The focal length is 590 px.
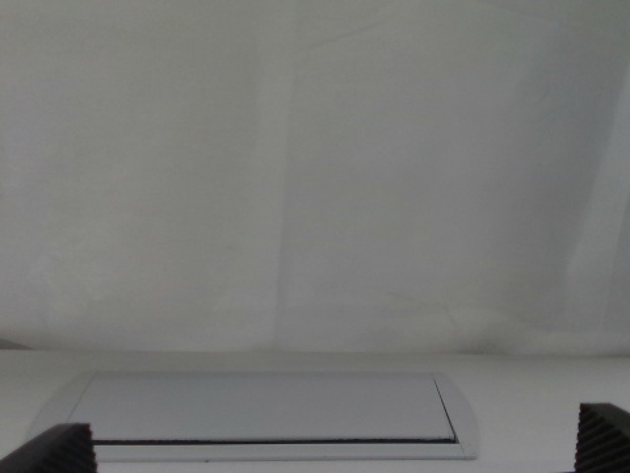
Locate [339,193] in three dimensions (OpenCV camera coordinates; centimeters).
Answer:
(2.2, -3.8, 52.5)

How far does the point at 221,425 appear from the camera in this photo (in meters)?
0.459

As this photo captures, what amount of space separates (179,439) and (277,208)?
205mm

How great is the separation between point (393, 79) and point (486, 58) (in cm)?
7.9

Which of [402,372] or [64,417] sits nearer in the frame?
[64,417]

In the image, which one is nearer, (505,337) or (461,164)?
(461,164)

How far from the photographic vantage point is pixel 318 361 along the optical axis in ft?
1.847

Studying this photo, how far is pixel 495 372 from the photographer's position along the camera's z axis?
21.19 inches

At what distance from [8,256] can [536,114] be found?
0.484m

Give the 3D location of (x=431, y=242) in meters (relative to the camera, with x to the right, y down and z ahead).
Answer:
(0.108, 0.006, 0.548)

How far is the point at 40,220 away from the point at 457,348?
40.8cm

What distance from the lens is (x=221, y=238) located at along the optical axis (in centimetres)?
54.4

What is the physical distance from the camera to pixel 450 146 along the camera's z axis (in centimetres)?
51.1

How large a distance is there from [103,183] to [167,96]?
0.318ft

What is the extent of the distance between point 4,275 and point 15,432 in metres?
0.164

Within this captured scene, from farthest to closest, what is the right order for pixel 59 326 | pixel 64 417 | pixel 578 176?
pixel 59 326, pixel 578 176, pixel 64 417

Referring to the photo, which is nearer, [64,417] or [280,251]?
[64,417]

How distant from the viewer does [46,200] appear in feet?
1.753

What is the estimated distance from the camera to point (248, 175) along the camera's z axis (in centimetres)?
51.8

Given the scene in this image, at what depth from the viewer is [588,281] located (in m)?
0.567

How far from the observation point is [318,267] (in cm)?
55.5

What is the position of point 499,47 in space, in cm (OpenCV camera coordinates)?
(15.1, -15.5, 47.9)

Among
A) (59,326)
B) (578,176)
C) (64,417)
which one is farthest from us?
(59,326)
